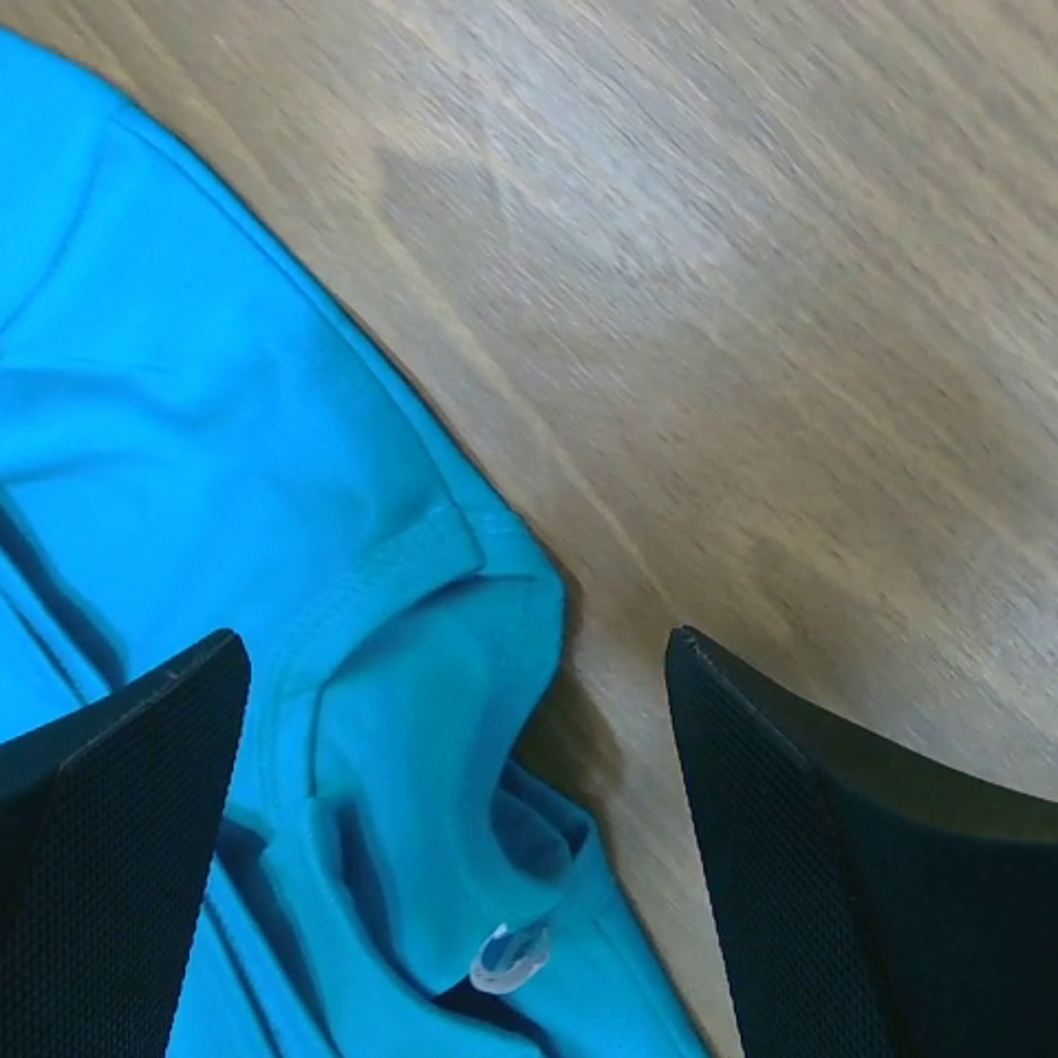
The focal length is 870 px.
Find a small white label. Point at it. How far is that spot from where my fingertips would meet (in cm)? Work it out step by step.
Where the fingertips would meet: pixel (451, 648), depth ≈ 14.9 cm
Small white label: pixel (508, 955), depth ≈ 17.9 cm
Ahead = object depth - fingertip depth = 17.9 - 14.9 = 3.0 cm
Right of the fingertips ≈ 1.1 cm
Down from the fingertips ≈ 6.8 cm
Total distance = sqrt(ahead^2 + right^2 + down^2) = sqrt(3.0^2 + 1.1^2 + 6.8^2) = 7.5 cm
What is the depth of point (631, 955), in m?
0.186
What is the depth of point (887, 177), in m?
0.146
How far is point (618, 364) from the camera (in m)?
0.168
